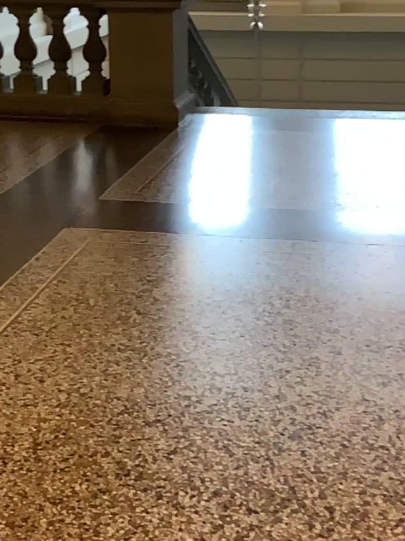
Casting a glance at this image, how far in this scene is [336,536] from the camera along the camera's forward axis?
8.27 feet

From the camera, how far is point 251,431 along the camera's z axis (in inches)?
119

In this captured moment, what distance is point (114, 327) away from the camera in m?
3.78

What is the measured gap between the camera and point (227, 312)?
12.9 ft

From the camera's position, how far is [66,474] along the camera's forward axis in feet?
9.19
